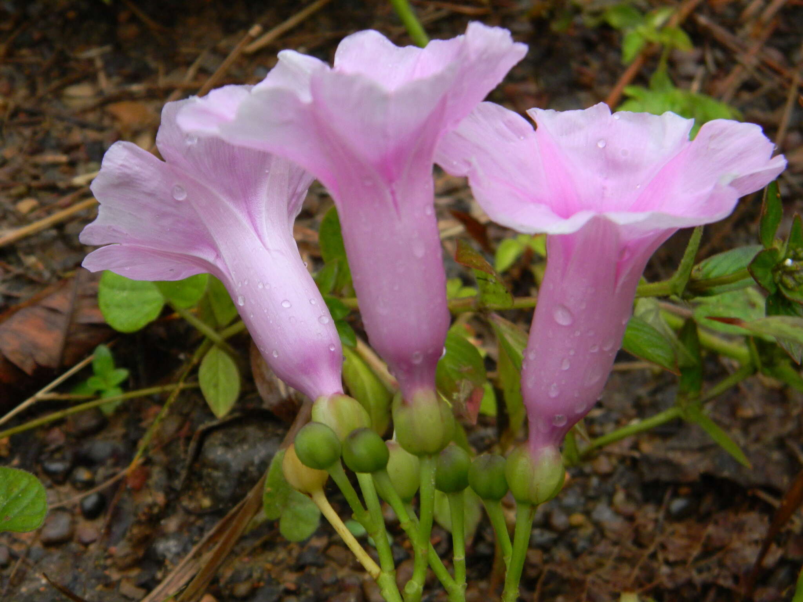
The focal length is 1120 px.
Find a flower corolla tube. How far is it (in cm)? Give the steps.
Position in the image: (375, 164)
Endpoints: (349, 36), (426, 396)
Size in pixels = √((426 - 349)² + (396 - 36)²) = 368 px
Physical size ≈ 5.6 cm
Distance = focal length × physical size / size in pixels = 1120 × 5.6 / 368 = 17.0 cm
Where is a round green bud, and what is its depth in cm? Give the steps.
Position in the image: (423, 423)
Endpoints: (400, 393), (438, 451)
Size in pixels = √((438 - 400)² + (451 - 393)²) = 69 px
Physical size ≈ 1.1 cm
Distance = focal length × physical size / size in pixels = 1120 × 1.1 / 69 = 17.9 cm
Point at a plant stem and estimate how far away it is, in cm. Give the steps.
Position in the image: (666, 413)
Endpoints: (580, 455), (755, 370)
Size in pixels = √((755 - 580)² + (455 - 370)²) = 195 px
Physical size ≈ 4.2 cm
Distance = focal length × physical size / size in pixels = 1120 × 4.2 / 195 = 24.1 cm
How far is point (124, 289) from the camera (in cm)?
23.2
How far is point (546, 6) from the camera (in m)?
0.342
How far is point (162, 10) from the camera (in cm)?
33.2
